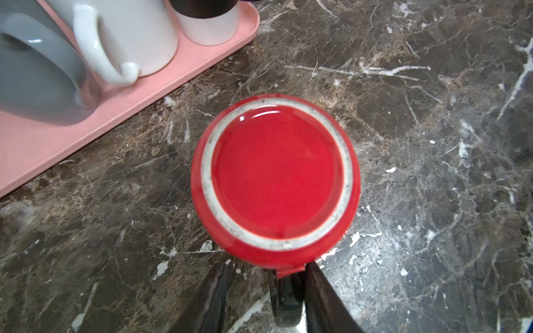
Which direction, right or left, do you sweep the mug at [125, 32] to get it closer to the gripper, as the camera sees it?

Right

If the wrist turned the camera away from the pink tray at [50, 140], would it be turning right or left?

Right

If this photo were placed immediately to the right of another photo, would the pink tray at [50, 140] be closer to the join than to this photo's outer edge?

Yes

